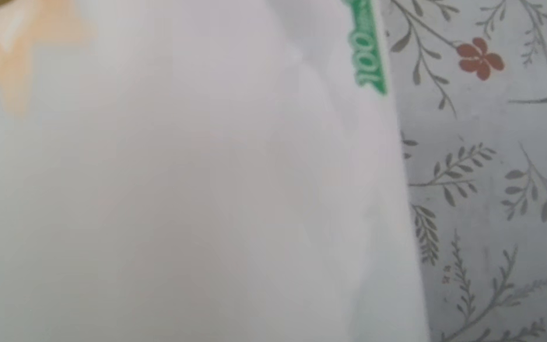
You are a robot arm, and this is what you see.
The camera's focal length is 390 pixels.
Q1. Is the spot at (224, 36) in excess of 11 cm from the lens? Return a boolean.
A1. false

Q2. am i right that the spot at (432, 264) is further from camera than the spot at (25, 65)
Return a boolean.
A2. true

Q3. Measure the spot at (224, 36) to the spot at (422, 138), straight line.
A3. 13 cm

Q4. What's the distance to the spot at (438, 175) from the camera position?
A4. 18 cm

Q5. Estimate depth: the spot at (421, 202).
A5. 18 cm

Q6. Need to know if the spot at (422, 138) is further from the camera than the spot at (185, 22). Return a boolean.
A6. true

Q7. how far is the spot at (185, 22) from the spot at (25, 65) in real life
A7. 3 cm

